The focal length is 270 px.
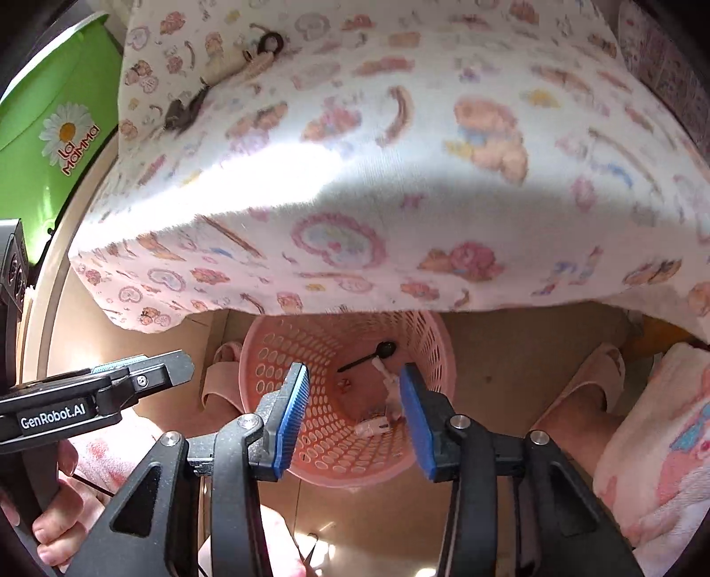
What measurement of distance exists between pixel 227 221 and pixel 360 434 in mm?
373

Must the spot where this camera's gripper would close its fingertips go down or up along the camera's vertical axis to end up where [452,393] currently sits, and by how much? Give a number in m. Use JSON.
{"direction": "down", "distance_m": 0.052}

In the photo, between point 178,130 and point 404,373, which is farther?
point 178,130

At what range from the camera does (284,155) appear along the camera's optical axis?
0.298 ft

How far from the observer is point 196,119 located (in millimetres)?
149

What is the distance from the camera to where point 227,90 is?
0.16m

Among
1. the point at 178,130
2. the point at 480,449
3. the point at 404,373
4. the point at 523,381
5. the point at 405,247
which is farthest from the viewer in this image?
the point at 523,381

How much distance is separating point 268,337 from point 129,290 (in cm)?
20.1

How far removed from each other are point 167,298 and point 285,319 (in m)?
0.16

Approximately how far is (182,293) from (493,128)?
0.786 feet

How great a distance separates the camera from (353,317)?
43.0 cm

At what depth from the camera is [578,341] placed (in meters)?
0.38

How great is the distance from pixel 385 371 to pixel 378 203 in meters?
0.42

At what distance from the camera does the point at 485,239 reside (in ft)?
0.25

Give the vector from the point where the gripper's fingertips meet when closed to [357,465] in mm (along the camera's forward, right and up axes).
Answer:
(135, 2, -150)

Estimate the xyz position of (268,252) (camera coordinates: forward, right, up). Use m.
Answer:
(0.109, -0.036, 0.020)

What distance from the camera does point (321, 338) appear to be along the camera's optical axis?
0.43m

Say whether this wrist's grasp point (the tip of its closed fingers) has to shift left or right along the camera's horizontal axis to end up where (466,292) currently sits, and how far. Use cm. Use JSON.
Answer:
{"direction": "right", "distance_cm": 5.4}

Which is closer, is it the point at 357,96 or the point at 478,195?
the point at 478,195

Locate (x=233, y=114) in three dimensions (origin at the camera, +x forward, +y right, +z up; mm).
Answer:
(127, -75, 113)

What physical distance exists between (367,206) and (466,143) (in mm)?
38

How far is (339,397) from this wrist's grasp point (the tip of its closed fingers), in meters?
0.37

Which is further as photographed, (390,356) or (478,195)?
(390,356)

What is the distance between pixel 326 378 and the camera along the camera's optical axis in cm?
47.4

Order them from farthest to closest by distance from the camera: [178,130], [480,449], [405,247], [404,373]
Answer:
[178,130] > [404,373] > [405,247] > [480,449]

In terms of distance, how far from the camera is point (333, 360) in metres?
0.48

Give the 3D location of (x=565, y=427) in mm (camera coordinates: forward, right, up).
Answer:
(286, 317, -193)
